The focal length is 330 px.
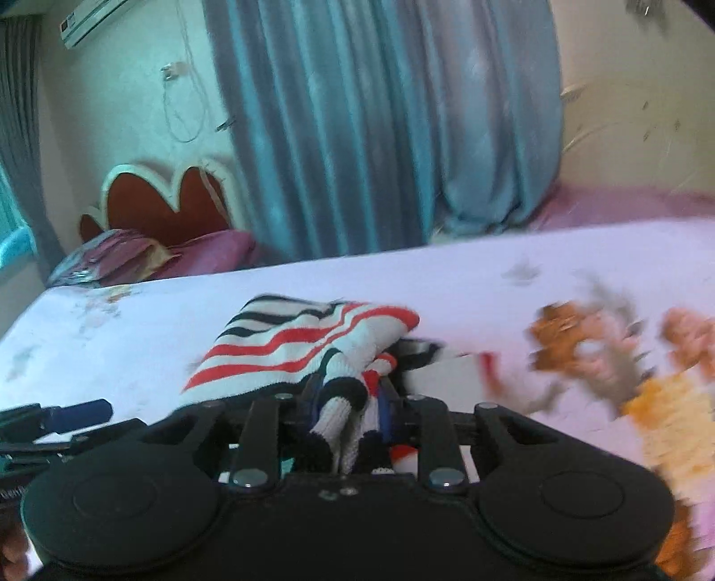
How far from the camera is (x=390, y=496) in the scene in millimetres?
53

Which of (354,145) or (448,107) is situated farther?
(354,145)

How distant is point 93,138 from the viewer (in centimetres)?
148.0

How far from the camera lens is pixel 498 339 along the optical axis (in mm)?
311

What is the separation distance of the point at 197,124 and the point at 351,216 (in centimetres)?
94.1

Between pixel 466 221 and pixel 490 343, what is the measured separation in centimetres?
112.1

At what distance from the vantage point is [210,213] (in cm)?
160.9

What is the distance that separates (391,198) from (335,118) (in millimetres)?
430

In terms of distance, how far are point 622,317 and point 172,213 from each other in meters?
1.944

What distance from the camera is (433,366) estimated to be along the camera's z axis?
273mm

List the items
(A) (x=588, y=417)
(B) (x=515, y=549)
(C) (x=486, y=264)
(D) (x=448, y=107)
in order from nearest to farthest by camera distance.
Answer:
(B) (x=515, y=549) → (A) (x=588, y=417) → (C) (x=486, y=264) → (D) (x=448, y=107)

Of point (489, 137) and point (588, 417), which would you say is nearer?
point (588, 417)

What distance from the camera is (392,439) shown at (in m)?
0.092

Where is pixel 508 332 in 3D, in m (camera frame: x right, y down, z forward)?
(0.164, 0.029, 0.316)

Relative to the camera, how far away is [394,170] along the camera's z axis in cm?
135.6

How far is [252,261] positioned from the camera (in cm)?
160.6

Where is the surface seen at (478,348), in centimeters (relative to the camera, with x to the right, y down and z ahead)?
(12.7, 4.4, 30.9)
